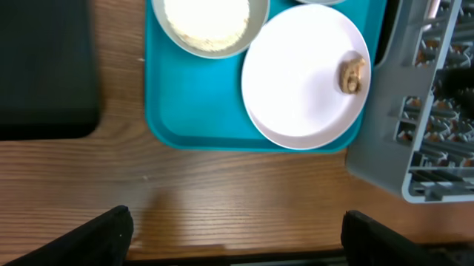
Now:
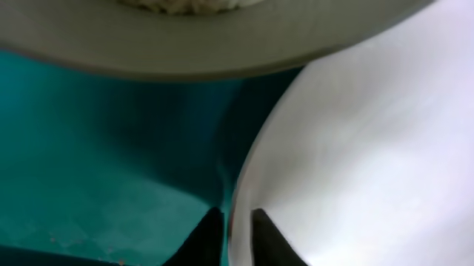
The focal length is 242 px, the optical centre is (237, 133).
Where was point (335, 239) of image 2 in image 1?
[283, 108]
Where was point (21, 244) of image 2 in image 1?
[183, 135]
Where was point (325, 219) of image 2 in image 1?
[276, 101]
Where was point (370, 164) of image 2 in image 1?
[281, 77]
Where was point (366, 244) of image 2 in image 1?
[295, 108]
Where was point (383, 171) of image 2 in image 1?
[287, 78]
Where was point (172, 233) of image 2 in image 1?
[228, 120]
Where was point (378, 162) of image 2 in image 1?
[283, 76]
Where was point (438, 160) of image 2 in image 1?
[303, 70]
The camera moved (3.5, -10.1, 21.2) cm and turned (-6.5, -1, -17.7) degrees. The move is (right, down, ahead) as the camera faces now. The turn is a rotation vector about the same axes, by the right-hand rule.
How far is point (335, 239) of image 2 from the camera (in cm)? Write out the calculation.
Match in image 1: (283, 108)
Lens distortion: small
Corrected for the turn = (283, 108) rotated by (6.5, 1, 17.7) degrees = (298, 96)
Parallax in y = 96 - 239 = -143 px
Pixels from centre = 96 - 133 = -37 px
Depth = (focal length × move down - pixels from centre × move ahead) / parallax = (242 × (-10.1) - (-37) × 21.2) / (-143) = (-2444.2 - (-784.4)) / (-143) = -1659.8 / (-143) = 11.6 cm
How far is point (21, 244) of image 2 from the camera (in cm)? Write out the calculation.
Match in image 1: (183, 135)
Lens distortion: small
Corrected for the turn = (183, 135) rotated by (6.5, 1, 17.7) degrees = (193, 92)
Parallax in x = 193 - 21 = 172 px
Pixels from centre = 193 - 237 = -44 px
Depth = (focal length × move right - pixels from centre × move ahead) / parallax = (242 × 3.5 - (-44) × 21.2) / 172 = (847 - (-932.8)) / 172 = 1779.8 / 172 = 10.3 cm
